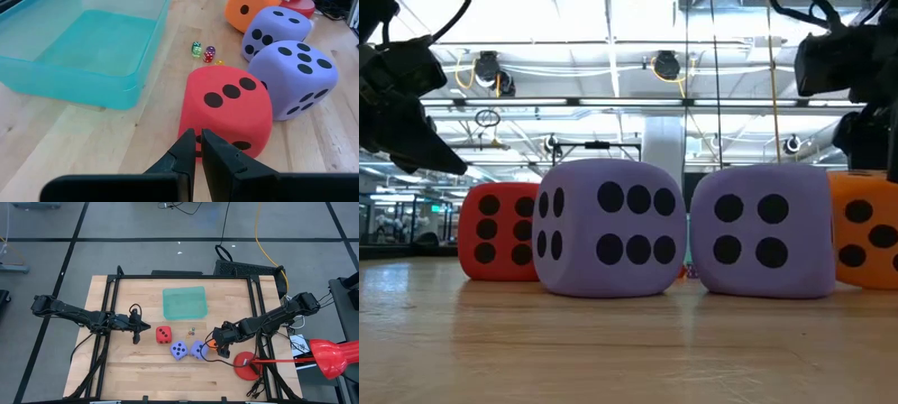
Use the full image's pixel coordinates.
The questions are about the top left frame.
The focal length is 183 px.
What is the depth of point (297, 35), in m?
0.263
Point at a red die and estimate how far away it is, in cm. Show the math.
Pixel: (228, 109)
Edges: (184, 96), (271, 120)
Span in pixels = sqrt((271 - 184)**2 + (120 - 96)**2) = 90 px
Physical span ~ 8.0 cm
Distance = focal length * physical span / span in pixels = 183 * 8.0 / 90 = 16.3 cm
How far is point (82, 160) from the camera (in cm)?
19.4
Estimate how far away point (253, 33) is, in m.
0.296
